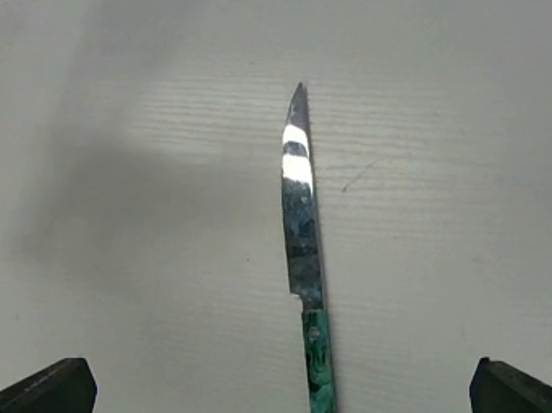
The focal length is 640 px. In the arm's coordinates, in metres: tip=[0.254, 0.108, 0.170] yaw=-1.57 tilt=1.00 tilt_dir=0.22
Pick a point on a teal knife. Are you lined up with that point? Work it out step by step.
Teal knife: at (314, 326)
Spot straight below the gripper: (398, 364)
Gap right in the image ≈ -0.041 m
Gap up in the image ≈ 0.019 m
Image right, in the arm's axes = (cos(yaw), sin(yaw)) = (cos(-1.57), sin(-1.57)) = (0.001, -1.000)
Image up, in the arm's axes = (-sin(yaw), cos(yaw)) = (1.000, 0.001)
Move = gap right × image right + gap up × image up = -0.041 × (0.001, -1.000) + 0.019 × (1.000, 0.001) = (0.019, 0.041) m
New position = tip + move = (0.254, 0.108) + (0.019, 0.041) = (0.273, 0.149) m
Distance to move = √(0.019² + 0.041²) = 0.045 m
Lined up (within 0.02 m)? 0.045 ≥ 0.02, so no
